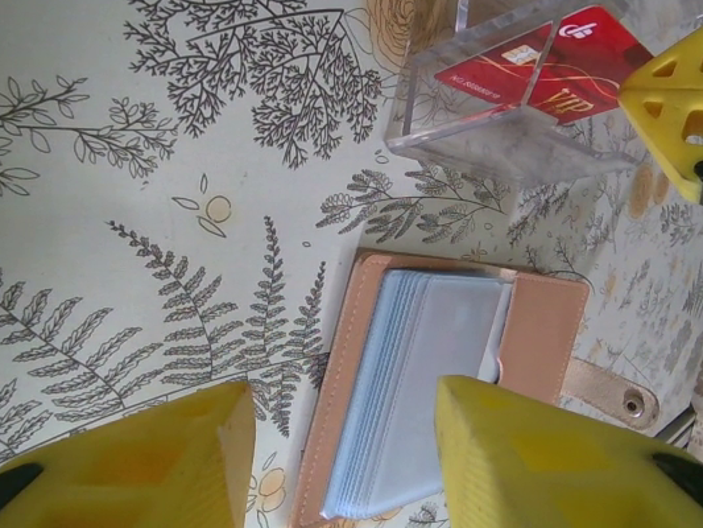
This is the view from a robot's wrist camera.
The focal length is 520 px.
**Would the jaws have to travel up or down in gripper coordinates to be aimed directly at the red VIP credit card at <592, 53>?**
Up

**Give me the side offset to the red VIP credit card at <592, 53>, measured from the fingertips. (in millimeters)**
Right 78 mm

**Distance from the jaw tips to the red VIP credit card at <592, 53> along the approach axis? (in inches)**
3.8 in

